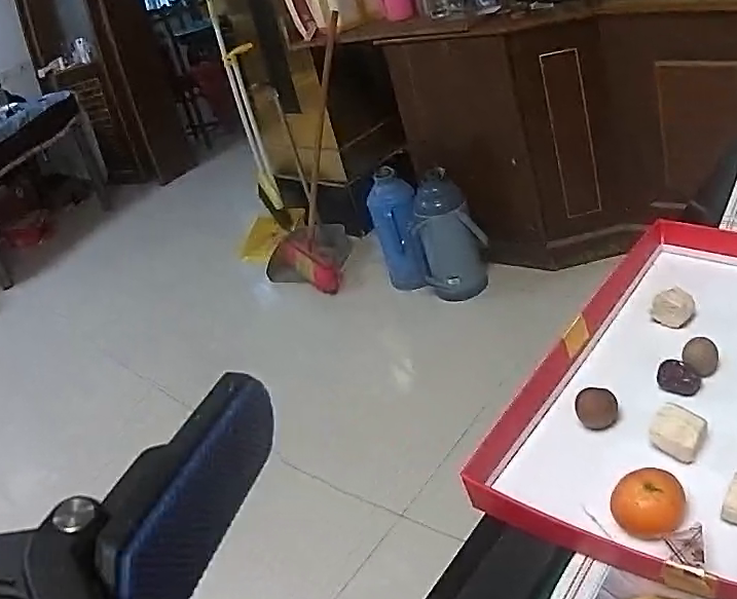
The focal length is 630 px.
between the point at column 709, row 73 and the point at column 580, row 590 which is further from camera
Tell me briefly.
The point at column 709, row 73.
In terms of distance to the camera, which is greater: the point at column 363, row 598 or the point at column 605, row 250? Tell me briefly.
The point at column 605, row 250, I'd say.
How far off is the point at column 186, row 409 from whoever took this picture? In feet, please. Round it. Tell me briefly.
Somewhere near 6 feet.
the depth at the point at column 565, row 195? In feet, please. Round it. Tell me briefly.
Approximately 6 feet.
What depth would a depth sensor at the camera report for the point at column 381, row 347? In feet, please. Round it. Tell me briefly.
It's 6 feet away.
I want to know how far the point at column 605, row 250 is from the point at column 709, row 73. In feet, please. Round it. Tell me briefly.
About 2 feet, straight-line.
